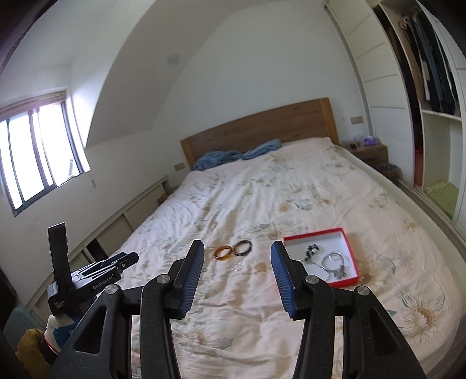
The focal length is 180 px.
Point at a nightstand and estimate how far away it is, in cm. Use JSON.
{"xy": [376, 154], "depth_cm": 142.7}
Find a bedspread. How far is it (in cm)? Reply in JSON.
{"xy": [236, 331], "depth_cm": 35.7}
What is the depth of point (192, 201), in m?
1.329
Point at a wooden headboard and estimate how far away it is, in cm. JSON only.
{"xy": [309, 119], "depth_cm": 174.5}
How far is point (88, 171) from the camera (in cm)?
129.3
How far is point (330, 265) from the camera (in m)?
0.453
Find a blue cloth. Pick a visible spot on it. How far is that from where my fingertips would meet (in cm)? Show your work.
Where the fingertips would meet: at (238, 248), depth ≈ 12.9 cm
Blue cloth: at (211, 159), depth ≈ 179.2 cm
Forward = object depth − fingertip depth = 179.2 − 12.9 = 166.3 cm
Right of the fingertips ≈ -26.4 cm
Down from the fingertips ≈ -43.3 cm
Total distance = √(forward² + right² + down²) = √(166.3² + (-26.4)² + (-43.3)²) = 173.9 cm
